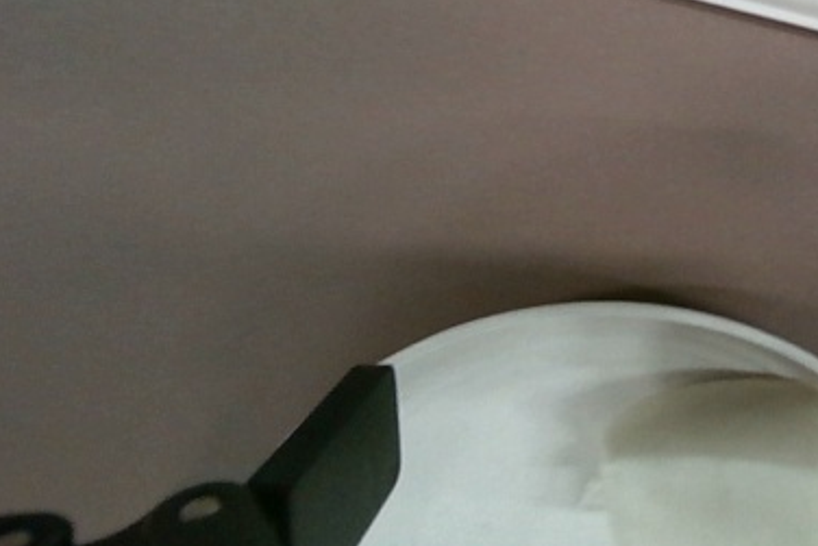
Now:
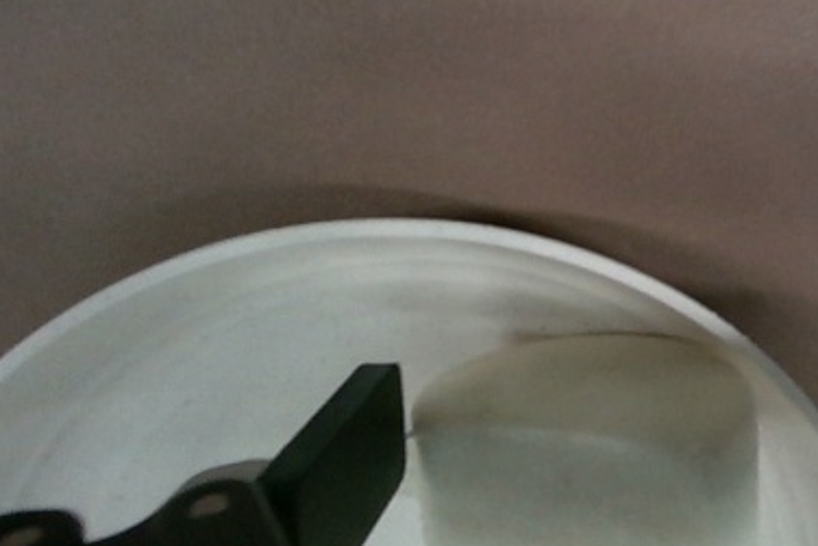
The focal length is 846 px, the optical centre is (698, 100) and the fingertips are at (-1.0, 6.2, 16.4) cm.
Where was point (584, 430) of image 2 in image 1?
[735, 456]
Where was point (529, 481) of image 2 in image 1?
[697, 497]
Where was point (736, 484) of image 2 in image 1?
out of view
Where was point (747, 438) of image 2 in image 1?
out of view
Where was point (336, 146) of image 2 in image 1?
[521, 242]
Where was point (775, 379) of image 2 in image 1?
out of view
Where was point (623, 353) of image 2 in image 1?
[757, 394]
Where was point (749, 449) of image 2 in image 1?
out of view
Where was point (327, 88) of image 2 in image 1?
[513, 198]
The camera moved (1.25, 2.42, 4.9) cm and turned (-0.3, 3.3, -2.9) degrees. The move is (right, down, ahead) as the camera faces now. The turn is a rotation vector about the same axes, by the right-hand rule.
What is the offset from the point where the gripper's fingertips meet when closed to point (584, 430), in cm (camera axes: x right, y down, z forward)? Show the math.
In image 1: (735, 456)
Lens distortion: small
Corrected for the turn = (735, 456) rotated by (0.3, -3.3, 2.9) degrees = (668, 451)
Disparity in x = 668 - 584 = 84 px
Pixels from centre = 668 - 698 = -30 px
Depth = (focal length × move right - pixels from centre × move ahead) / disparity = (846 × 1.25 - (-30) × 4.9) / 84 = (1057.5 - (-147)) / 84 = 1204.5 / 84 = 14.3 cm
Right of the camera = (x - centre x) × depth / focal length = (584 - 698) × 14.3 / 846 = -1.9 cm
Down from the camera = (y - centre y) × depth / focal length = (430 - 100) × 14.3 / 846 = 5.6 cm
From the fingertips = (right, down, depth) - fingertips = (-1.9, 5.6, 14.3) - (-1.0, 6.2, 16.4) = (-0.9, -0.6, -2.1) cm
Between the fingers? yes
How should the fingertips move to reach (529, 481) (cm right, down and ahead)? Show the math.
In image 1: (697, 497)
Lens distortion: small
Corrected for the turn = (697, 497) rotated by (0.3, -3.3, 2.9) degrees = (628, 491)
Disparity in x = 628 - 529 = 99 px
Pixels from centre = 628 - 698 = -70 px
Depth = (focal length × move right - pixels from centre × move ahead) / disparity = (846 × 1.25 - (-70) × 4.9) / 99 = (1057.5 - (-343)) / 99 = 1400.5 / 99 = 14.1 cm
Right of the camera = (x - centre x) × depth / focal length = (529 - 698) × 14.1 / 846 = -2.8 cm
Down from the camera = (y - centre y) × depth / focal length = (481 - 100) × 14.1 / 846 = 6.3 cm
From the fingertips = (right, down, depth) - fingertips = (-2.8, 6.3, 14.1) - (-1.0, 6.2, 16.4) = (-1.8, 0.1, -2.3) cm
Between the fingers? yes
